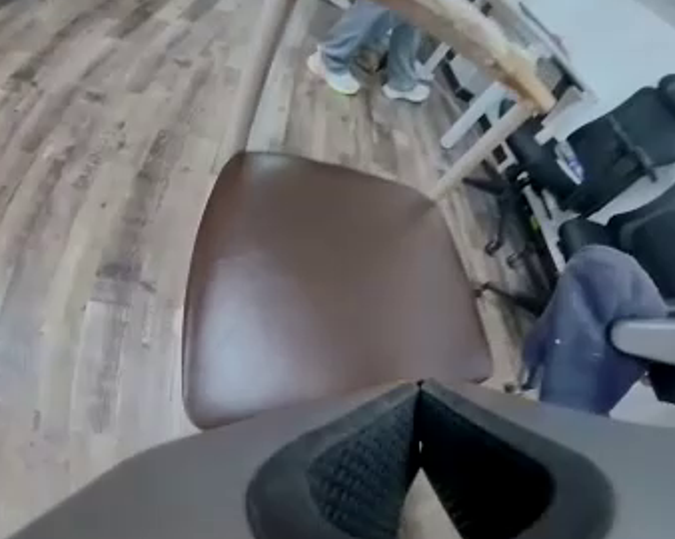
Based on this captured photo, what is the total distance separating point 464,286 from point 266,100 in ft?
3.361

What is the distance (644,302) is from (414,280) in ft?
0.907

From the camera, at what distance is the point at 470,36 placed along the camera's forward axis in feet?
0.915

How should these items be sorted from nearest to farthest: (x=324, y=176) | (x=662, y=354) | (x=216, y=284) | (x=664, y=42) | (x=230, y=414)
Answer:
1. (x=662, y=354)
2. (x=230, y=414)
3. (x=216, y=284)
4. (x=324, y=176)
5. (x=664, y=42)

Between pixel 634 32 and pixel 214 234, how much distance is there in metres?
2.094

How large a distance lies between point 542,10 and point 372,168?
6.216 ft

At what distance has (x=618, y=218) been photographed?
849 mm

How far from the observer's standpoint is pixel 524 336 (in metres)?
1.070

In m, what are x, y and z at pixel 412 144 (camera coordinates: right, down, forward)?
(0.347, -0.612, 1.359)

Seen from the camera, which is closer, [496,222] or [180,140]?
[180,140]

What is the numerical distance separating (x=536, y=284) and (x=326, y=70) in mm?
1447

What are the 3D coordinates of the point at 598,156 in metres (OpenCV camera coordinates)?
(1.128, -0.498, 0.948)

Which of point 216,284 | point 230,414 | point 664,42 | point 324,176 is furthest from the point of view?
point 664,42

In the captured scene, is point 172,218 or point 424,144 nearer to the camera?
point 172,218

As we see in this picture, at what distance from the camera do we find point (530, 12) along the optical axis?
3.341 feet

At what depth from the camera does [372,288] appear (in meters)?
0.368

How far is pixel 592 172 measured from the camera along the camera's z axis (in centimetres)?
90.3

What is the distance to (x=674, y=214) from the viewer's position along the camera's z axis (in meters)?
0.651

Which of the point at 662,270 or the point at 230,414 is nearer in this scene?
the point at 230,414

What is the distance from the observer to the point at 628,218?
0.810m

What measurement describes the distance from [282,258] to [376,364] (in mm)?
155

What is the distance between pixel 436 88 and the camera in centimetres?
184.9

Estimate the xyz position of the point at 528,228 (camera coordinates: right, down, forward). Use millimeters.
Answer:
(1032, -217, 1413)
